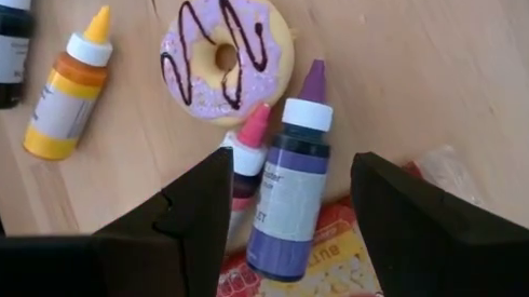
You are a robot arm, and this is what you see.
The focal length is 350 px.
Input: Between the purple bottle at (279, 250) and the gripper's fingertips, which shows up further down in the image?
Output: the purple bottle at (279, 250)
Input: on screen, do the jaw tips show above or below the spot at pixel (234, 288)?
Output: above
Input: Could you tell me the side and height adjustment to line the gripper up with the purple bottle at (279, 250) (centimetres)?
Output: 0.1 left, then 8.0 down
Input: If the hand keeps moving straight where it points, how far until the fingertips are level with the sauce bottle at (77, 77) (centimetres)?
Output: 13.5
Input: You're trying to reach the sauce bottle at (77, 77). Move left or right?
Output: left
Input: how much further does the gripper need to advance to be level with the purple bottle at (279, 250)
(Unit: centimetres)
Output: 4.9
